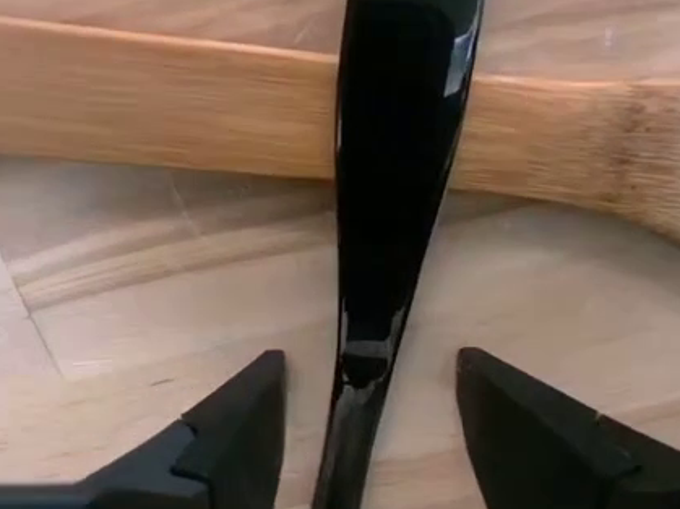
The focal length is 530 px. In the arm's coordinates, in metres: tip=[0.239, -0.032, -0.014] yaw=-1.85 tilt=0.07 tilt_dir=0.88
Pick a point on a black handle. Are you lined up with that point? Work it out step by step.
Black handle: at (377, 229)
Going straight down, the gripper lands at: (379, 366)
Offset right in the image ≈ -0.001 m
Offset up in the image ≈ 0.029 m
Image right, in the arm's axes = (cos(yaw), sin(yaw)) = (cos(-1.85), sin(-1.85)) = (-0.276, -0.961)
Image up, in the arm's axes = (-sin(yaw), cos(yaw)) = (0.961, -0.276)
Move = offset right × image right + offset up × image up = -0.001 × (-0.276, -0.961) + 0.029 × (0.961, -0.276) = (0.028, -0.007) m
Target = tip + move = (0.239, -0.032) + (0.028, -0.007) = (0.267, -0.039) m
Length of the move = √(0.028² + (-0.007)²) = 0.029 m
Lined up (within 0.02 m)? 0.029 ≥ 0.02, so no
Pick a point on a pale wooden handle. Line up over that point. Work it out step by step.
Pale wooden handle: at (93, 99)
Going straight down, the gripper lands at: (379, 366)
Offset right in the image ≈ -0.053 m
Offset up in the image ≈ 0.052 m
Image right, in the arm's axes = (cos(yaw), sin(yaw)) = (cos(-1.85), sin(-1.85)) = (-0.276, -0.961)
Image up, in the arm's axes = (-sin(yaw), cos(yaw)) = (0.961, -0.276)
Move = offset right × image right + offset up × image up = -0.053 × (-0.276, -0.961) + 0.052 × (0.961, -0.276) = (0.065, 0.037) m
Target = tip + move = (0.239, -0.032) + (0.065, 0.037) = (0.304, 0.005) m
Length of the move = √(0.065² + 0.037²) = 0.075 m
Already lined up (within 0.02 m)? 0.075 ≥ 0.02, so no
